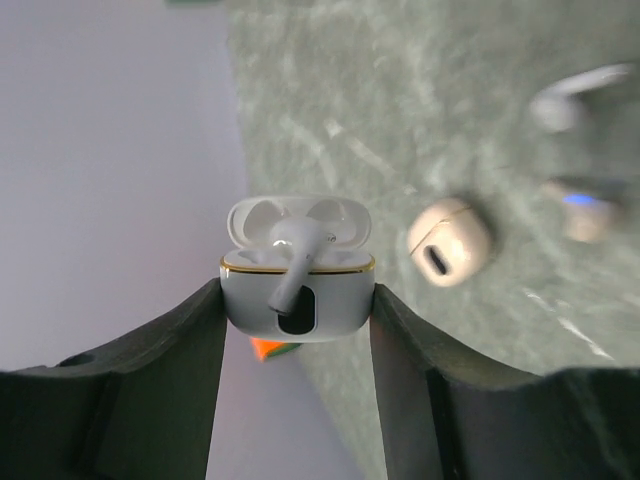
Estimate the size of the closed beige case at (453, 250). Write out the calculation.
Actual size ≈ 4.4 cm
Edge pixels: (426, 209), (470, 275)
Size in pixels = √((470 - 426)² + (275 - 209)²) = 79 px
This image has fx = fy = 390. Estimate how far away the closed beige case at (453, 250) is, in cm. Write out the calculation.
Distance from the camera = focal length × actual size / size in pixels = 390 × 4.4 / 79 = 21.7 cm
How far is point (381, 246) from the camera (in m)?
0.321
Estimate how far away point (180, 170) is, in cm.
65.3
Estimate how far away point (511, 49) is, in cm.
16.8
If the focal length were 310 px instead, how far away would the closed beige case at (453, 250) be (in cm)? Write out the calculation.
Distance from the camera = focal length × actual size / size in pixels = 310 × 4.4 / 79 = 17.3 cm
